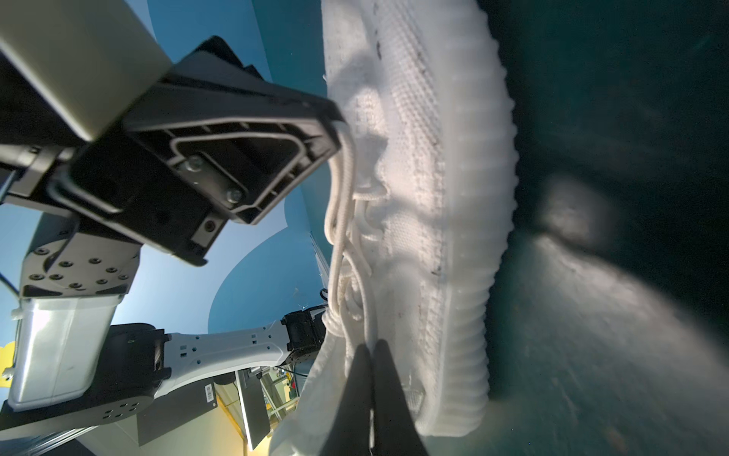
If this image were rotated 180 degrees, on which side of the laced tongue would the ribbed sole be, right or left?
left
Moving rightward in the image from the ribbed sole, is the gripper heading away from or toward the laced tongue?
away from
